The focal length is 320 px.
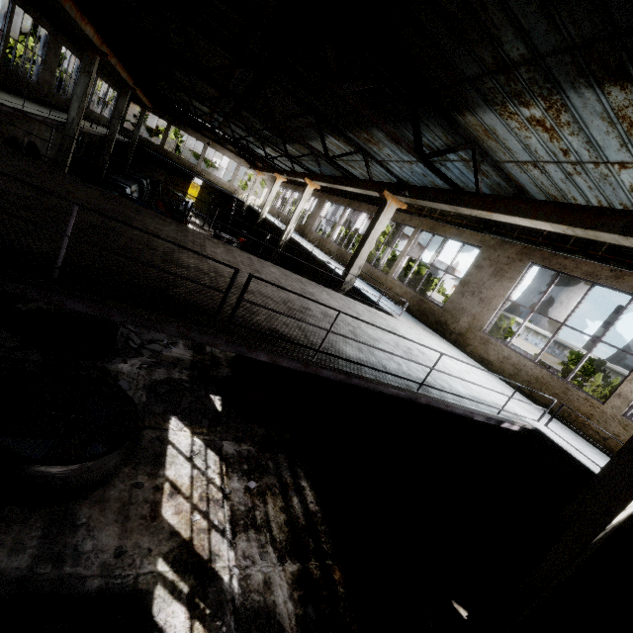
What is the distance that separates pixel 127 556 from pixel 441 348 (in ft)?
27.7

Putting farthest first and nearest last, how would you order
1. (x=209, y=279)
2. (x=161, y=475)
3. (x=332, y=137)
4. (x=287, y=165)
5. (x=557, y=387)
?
(x=287, y=165)
(x=332, y=137)
(x=557, y=387)
(x=161, y=475)
(x=209, y=279)

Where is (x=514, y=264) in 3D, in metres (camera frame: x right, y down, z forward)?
(6.51, -1.70, 10.38)

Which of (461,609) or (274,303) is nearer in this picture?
(274,303)

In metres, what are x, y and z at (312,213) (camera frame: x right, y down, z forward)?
(-0.38, -8.80, 26.95)

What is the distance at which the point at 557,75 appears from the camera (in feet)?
18.1

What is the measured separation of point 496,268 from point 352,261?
517 centimetres

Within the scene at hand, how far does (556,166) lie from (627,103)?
2.90m

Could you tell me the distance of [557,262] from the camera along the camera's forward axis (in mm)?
9312

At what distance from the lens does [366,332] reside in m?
6.40

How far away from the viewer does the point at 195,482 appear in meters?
6.26

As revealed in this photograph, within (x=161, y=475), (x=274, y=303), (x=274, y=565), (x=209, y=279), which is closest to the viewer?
(x=209, y=279)

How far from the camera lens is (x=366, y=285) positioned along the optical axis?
1614 centimetres

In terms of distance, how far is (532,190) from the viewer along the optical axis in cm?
988

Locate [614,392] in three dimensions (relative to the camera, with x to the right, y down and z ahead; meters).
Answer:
(6.99, 1.77, 7.41)

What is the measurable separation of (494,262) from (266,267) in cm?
824

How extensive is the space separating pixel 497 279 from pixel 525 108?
539 cm

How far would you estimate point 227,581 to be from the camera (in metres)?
5.00

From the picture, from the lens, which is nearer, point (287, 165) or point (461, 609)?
point (461, 609)

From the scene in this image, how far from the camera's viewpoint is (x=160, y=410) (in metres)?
7.41

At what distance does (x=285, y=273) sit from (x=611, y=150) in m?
7.37

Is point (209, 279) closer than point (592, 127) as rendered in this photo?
Yes

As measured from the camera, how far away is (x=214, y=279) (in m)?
4.65
